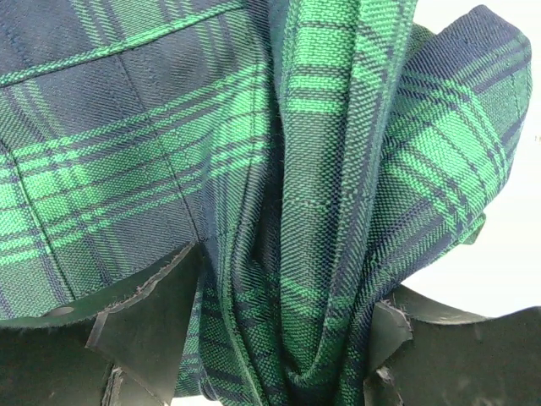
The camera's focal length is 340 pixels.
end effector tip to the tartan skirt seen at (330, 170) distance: 7.0 centimetres
